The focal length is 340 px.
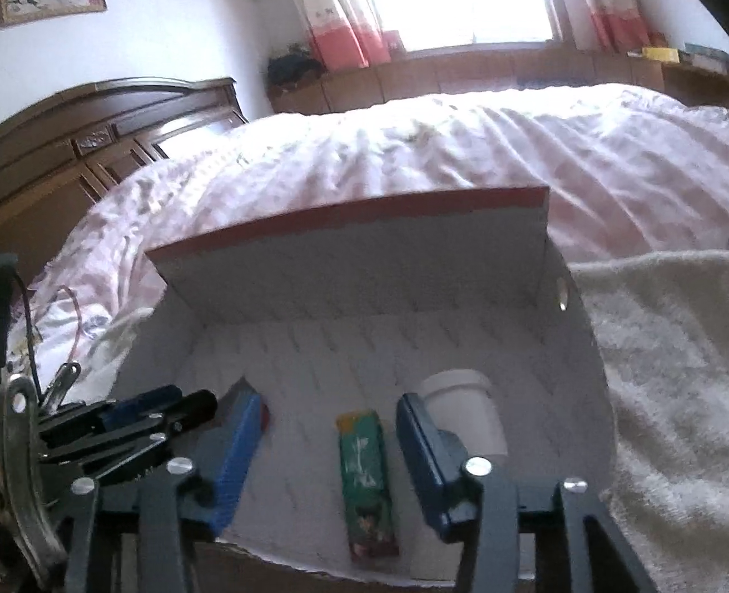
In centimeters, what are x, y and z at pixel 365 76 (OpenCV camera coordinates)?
(4.5, -148.4, 195.6)

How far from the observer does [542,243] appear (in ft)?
0.556

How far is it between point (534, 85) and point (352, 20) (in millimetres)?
1342

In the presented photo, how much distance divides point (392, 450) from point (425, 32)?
2.902 meters

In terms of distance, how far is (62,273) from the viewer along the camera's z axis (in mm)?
443

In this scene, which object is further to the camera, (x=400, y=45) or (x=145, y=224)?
(x=400, y=45)

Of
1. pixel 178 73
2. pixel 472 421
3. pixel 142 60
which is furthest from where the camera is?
pixel 178 73

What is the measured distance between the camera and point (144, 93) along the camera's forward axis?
106.7 centimetres

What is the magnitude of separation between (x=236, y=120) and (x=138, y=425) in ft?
6.355

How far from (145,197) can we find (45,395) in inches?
23.87

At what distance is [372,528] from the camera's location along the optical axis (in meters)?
0.130

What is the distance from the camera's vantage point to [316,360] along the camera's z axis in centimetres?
22.4

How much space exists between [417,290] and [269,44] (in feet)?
9.529

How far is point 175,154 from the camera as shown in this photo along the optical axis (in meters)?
1.191

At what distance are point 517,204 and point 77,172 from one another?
1225 millimetres

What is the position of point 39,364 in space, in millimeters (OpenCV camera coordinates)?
(-450, 91, 305)

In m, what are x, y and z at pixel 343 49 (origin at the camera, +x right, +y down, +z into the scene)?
(-0.093, -1.754, 1.955)

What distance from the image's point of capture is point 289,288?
234 mm

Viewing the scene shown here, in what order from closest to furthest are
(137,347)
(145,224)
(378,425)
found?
(378,425)
(137,347)
(145,224)

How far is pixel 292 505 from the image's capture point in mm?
154

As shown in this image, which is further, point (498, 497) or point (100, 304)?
point (100, 304)

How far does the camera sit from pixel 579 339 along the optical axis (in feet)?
0.453

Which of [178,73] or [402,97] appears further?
[402,97]
